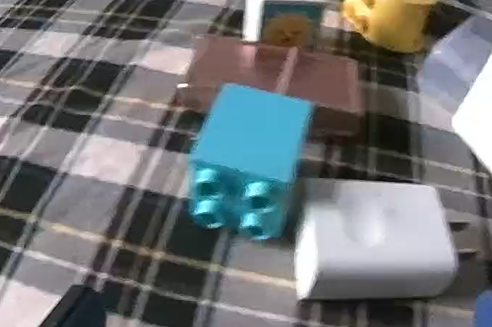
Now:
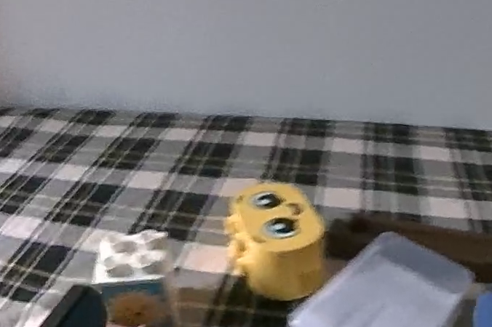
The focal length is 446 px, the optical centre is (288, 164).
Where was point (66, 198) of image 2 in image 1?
out of view
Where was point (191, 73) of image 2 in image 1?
out of view
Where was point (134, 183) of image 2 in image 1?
out of view
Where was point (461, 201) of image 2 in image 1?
out of view
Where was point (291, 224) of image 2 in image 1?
out of view
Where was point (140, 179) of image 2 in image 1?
out of view
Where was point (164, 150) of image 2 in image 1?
out of view
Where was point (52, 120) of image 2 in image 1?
out of view
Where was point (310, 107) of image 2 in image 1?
out of view
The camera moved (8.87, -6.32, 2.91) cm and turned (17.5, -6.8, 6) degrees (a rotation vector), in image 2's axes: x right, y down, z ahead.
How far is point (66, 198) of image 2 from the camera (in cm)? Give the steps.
Match in image 1: out of view, so can't triangulate
Estimated depth ≈ 28.9 cm
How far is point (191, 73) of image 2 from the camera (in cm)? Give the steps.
Match in image 1: out of view, so can't triangulate
Estimated depth ≈ 39.0 cm
